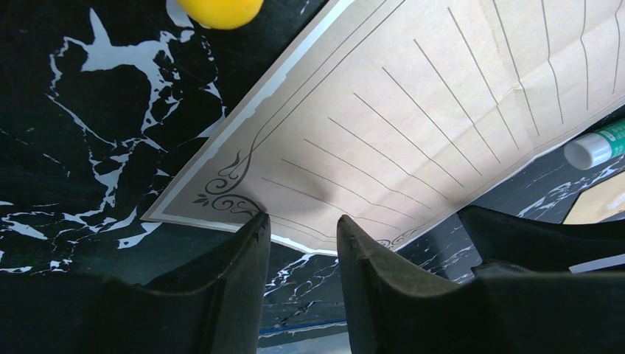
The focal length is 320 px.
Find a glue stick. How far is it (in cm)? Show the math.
Pixel: (598, 147)
Endpoints: (592, 132), (604, 161)
Size in the image = sqrt((604 - 592)**2 + (161 - 132)**2) = 31 px
Real size ~ 1.9 cm
Distance = focal length * real size / size in the image = 320 * 1.9 / 31 = 19.6 cm
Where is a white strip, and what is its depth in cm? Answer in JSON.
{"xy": [602, 263], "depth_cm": 21.2}
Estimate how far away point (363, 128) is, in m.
0.122
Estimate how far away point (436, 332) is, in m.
0.043
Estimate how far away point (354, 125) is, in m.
0.119
